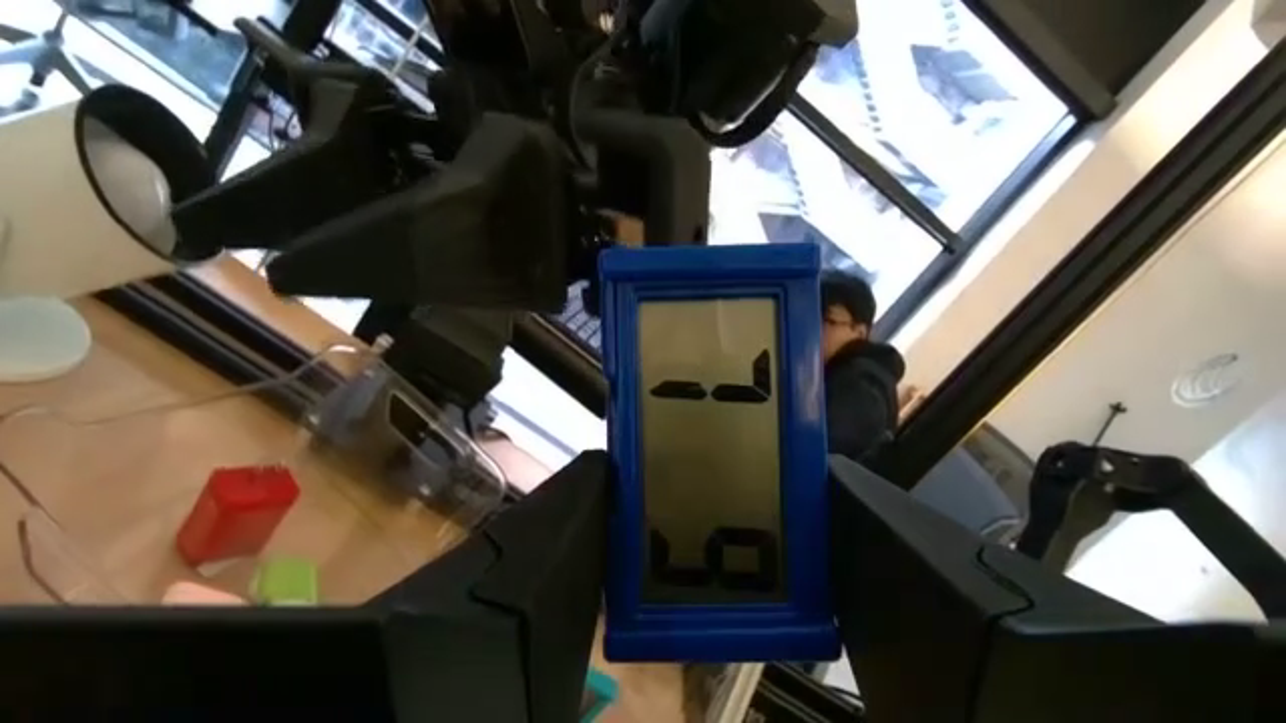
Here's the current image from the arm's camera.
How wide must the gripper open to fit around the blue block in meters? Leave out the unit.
0.032

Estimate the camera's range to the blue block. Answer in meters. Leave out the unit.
0.096

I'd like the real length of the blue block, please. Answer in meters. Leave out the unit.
0.060

